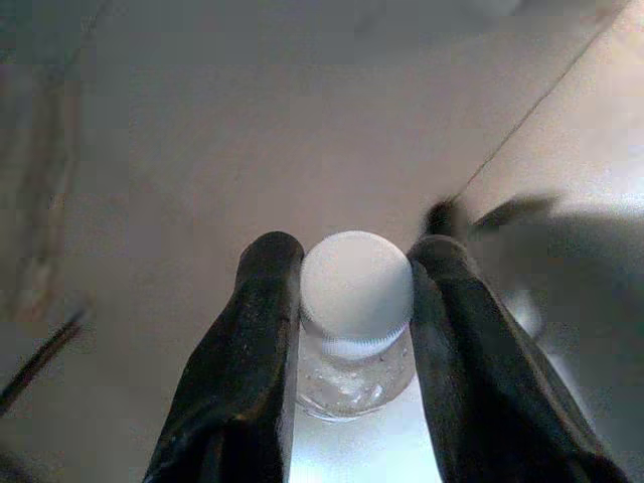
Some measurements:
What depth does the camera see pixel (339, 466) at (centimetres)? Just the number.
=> 68.7
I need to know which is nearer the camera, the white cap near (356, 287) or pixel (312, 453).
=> white cap near (356, 287)
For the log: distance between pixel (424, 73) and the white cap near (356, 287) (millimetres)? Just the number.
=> 575
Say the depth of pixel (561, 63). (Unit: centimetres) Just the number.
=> 56.9
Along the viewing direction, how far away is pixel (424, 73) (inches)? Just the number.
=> 23.3
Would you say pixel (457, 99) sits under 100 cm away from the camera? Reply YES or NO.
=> YES
